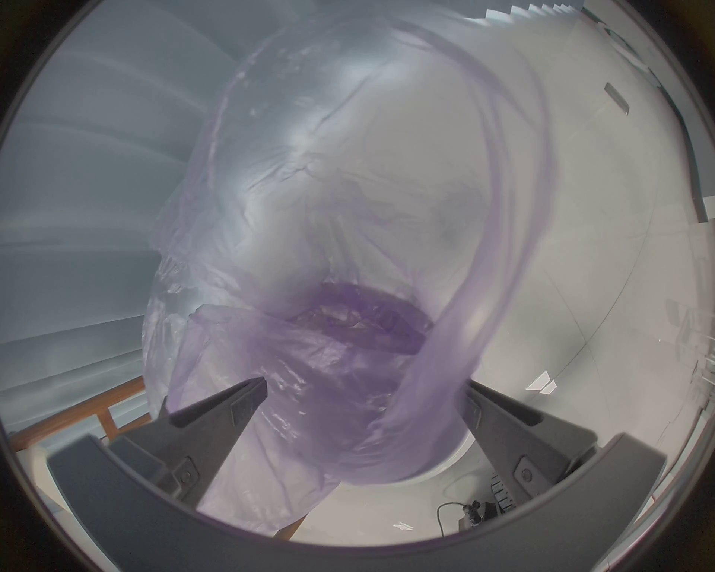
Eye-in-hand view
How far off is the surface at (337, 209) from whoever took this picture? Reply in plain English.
Looks like 36.1 centimetres.

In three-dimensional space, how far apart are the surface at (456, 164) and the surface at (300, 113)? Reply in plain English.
32.3 centimetres

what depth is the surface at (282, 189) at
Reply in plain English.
The depth is 37.7 centimetres.

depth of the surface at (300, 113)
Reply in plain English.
I'd estimate 30.2 centimetres.

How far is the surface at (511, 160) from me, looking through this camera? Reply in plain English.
It's 24.7 centimetres away.

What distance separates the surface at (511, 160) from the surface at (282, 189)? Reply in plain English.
About 45.7 centimetres, straight-line.

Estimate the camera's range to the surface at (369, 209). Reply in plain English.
That's 34.3 centimetres.

